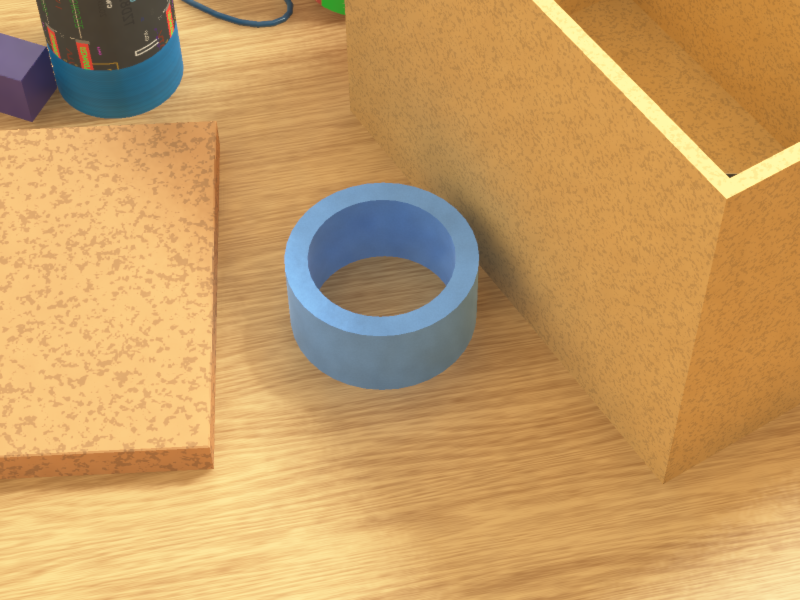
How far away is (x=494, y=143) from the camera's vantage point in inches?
32.82

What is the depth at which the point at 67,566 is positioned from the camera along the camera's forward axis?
32.15 inches

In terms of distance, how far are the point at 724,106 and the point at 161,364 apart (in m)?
0.37

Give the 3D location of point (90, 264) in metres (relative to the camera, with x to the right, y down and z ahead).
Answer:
(-0.164, -0.019, 0.899)

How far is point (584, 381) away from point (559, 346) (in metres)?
0.02

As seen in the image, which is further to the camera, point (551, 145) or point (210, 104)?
point (210, 104)

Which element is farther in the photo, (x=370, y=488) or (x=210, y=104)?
(x=210, y=104)

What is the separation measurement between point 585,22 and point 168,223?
0.29m

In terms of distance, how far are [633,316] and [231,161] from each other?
29.0cm

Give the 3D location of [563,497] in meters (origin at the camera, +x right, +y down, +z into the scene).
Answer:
(0.081, 0.098, 0.836)

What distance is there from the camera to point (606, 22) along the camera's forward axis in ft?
3.38

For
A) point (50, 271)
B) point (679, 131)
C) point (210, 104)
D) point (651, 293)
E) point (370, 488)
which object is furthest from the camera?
point (210, 104)

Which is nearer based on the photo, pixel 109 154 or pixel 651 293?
pixel 651 293

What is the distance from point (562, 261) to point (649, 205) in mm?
110

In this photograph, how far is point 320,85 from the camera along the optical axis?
1005 millimetres

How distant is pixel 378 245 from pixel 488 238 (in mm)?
63

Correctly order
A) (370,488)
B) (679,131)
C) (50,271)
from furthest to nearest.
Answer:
(50,271) > (370,488) > (679,131)

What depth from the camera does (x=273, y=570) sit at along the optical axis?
2.671 feet

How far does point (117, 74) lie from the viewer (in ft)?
3.16

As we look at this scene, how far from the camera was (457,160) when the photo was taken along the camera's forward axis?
0.89m

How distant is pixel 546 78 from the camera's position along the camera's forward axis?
2.470 feet

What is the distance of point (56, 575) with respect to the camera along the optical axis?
81.4cm

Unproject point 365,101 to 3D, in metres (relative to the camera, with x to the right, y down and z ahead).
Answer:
(-0.020, -0.113, 0.964)
